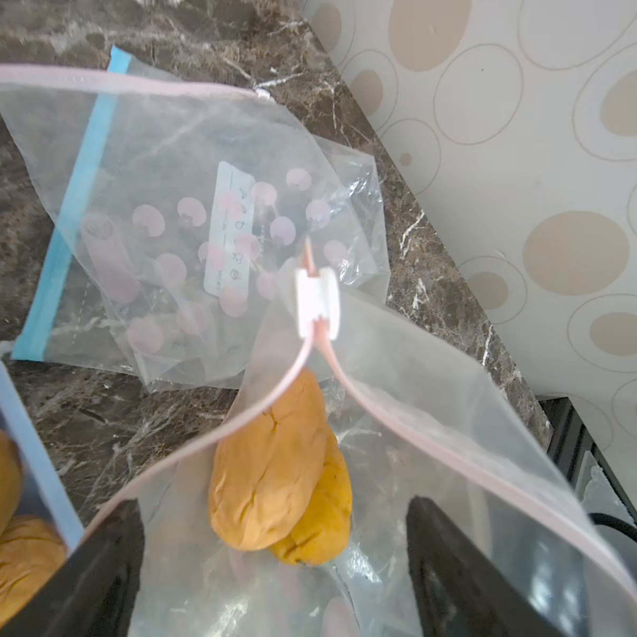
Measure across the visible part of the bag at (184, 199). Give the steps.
Real span ≈ 25.9 cm
Opposite edges: (180, 83), (192, 384)
Apparent span = √((192 - 180)² + (384 - 83)²) = 301 px
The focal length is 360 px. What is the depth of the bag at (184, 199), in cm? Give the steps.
Distance from the camera = focal length · real span / apparent span = 360 · 25.9 / 301 = 31.0 cm
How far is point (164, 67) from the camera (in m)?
0.34
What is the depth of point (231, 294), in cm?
29.0
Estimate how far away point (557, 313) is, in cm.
48.8
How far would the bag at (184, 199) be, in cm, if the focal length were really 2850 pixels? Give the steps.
Distance from the camera = focal length · real span / apparent span = 2850 · 25.9 / 301 = 245.2 cm
